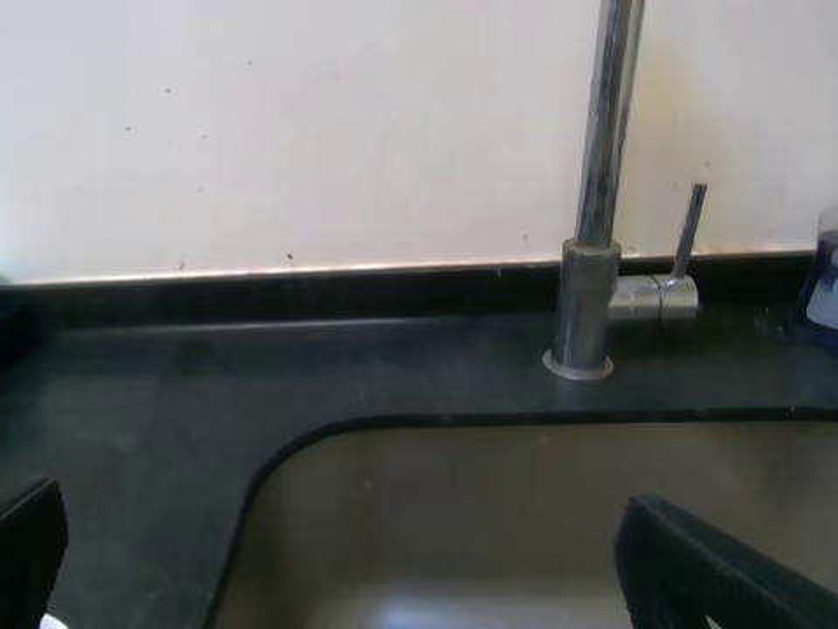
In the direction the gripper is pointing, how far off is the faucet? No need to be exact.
26 cm
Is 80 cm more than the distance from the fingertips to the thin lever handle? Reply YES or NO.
YES
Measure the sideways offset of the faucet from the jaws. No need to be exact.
Right by 16 cm
